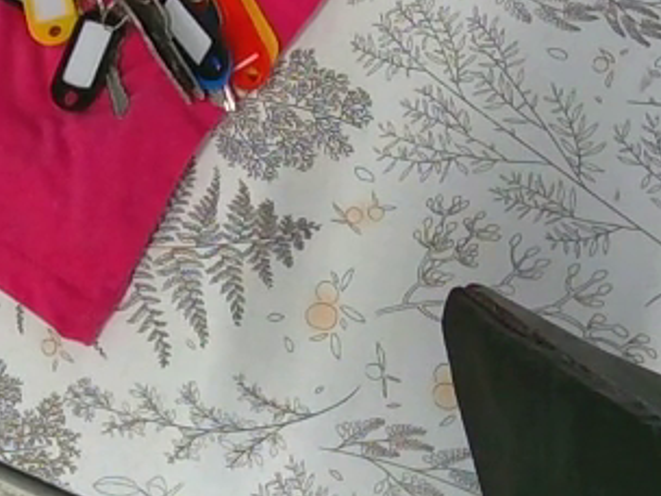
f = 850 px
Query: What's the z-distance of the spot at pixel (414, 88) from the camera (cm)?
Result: About 35.7 cm from the camera.
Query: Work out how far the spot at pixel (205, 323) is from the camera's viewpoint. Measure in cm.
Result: Its depth is about 36.4 cm.
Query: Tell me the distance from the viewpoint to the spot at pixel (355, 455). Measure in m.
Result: That's 0.349 m.
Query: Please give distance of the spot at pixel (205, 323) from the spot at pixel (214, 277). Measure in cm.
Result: approx 2.0 cm
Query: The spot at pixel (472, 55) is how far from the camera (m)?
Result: I'd say 0.355 m.
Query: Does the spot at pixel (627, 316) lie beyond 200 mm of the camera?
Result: yes
